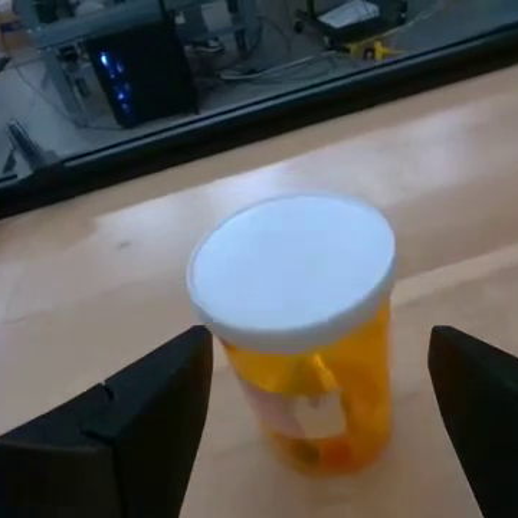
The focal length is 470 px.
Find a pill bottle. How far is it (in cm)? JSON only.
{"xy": [292, 264], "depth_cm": 9.5}
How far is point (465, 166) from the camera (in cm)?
24.1
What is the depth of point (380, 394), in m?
0.11
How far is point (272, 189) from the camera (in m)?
0.25
